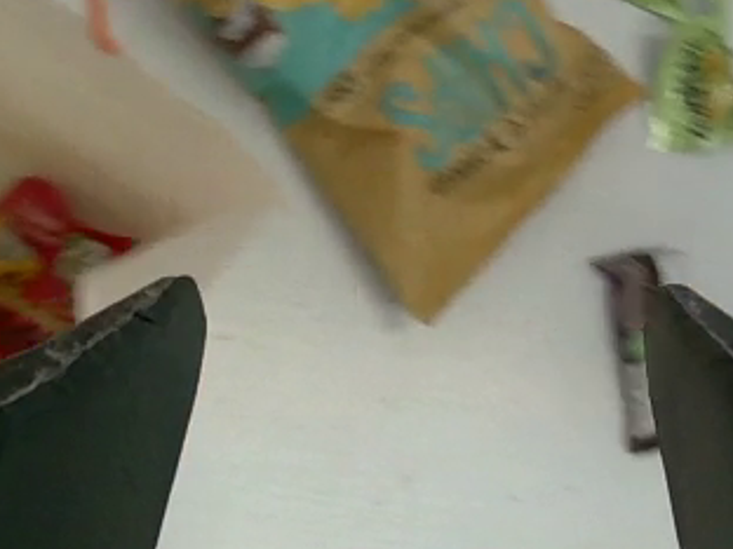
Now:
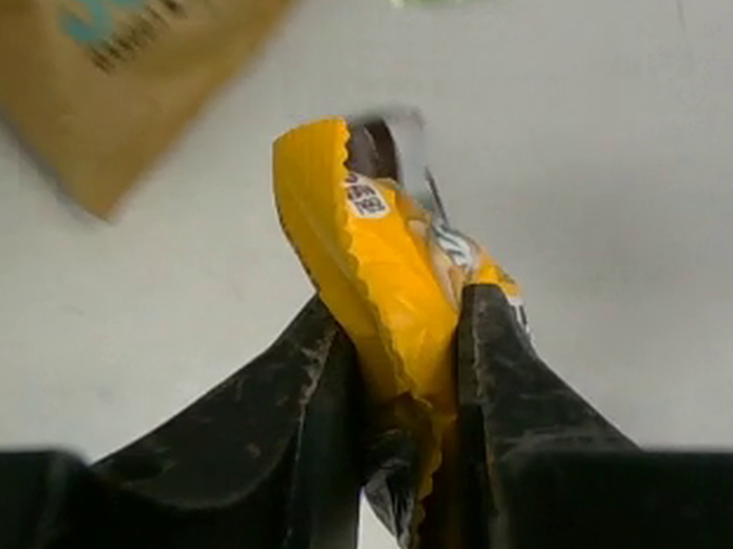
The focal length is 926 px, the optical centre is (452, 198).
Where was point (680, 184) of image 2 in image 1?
out of view
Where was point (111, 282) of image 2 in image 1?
[419, 382]
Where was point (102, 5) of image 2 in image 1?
[444, 140]
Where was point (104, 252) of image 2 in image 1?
[415, 354]
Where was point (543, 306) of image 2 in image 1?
out of view
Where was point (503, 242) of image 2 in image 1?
out of view
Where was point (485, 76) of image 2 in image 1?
out of view
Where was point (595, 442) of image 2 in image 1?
on the gripper
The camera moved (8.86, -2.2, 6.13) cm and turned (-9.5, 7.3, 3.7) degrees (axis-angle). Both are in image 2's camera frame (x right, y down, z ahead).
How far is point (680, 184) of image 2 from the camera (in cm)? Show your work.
Match in image 1: out of view, so can't triangulate
Depth ≈ 62.5 cm
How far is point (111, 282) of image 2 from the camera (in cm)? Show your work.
Match in image 1: (419, 382)
Lens distortion: small
Corrected for the turn = (419, 382) rotated by (9.5, -7.3, -3.7) degrees = (308, 233)
Disparity in x = 308 − 111 = 197 px
Pixels from centre = 308 − 452 = -144 px
Depth = (focal length × move right − pixels from centre × move ahead) ÷ disparity = (926 × 8.86 − (-144) × 6.13) ÷ 197 = (8204.36 − (-882.72)) ÷ 197 = 9087.08 ÷ 197 = 46.1 cm
